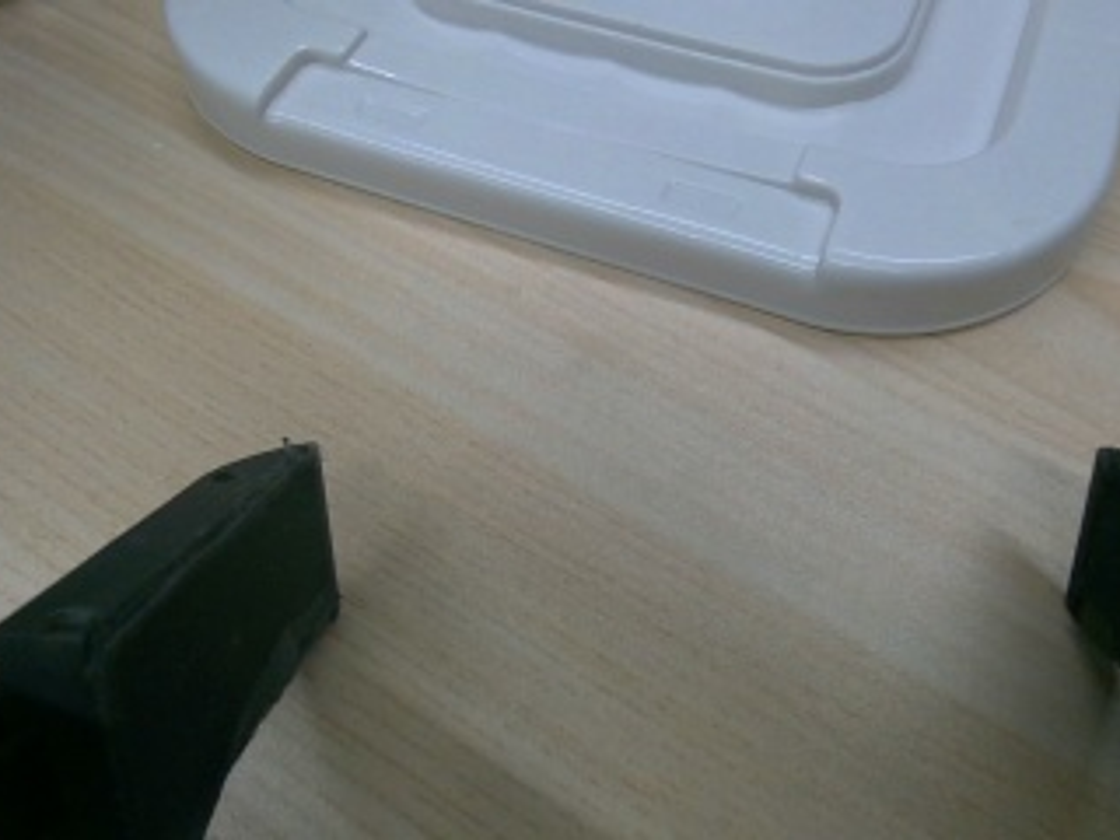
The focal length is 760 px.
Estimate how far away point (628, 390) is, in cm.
11.1
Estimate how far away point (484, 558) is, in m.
0.099
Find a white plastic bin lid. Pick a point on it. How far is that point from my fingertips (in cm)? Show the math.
Where the fingertips would meet: at (692, 463), depth ≈ 11.2 cm
White plastic bin lid: at (831, 159), depth ≈ 11.4 cm
Forward = object depth − fingertip depth = 11.4 − 11.2 = 0.2 cm
Right of the fingertips ≈ 2.1 cm
Down from the fingertips ≈ -4.6 cm
Distance = √(forward² + right² + down²) = √(0.2² + 2.1² + (-4.6)²) = 5.1 cm
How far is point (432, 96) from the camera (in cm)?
12.4
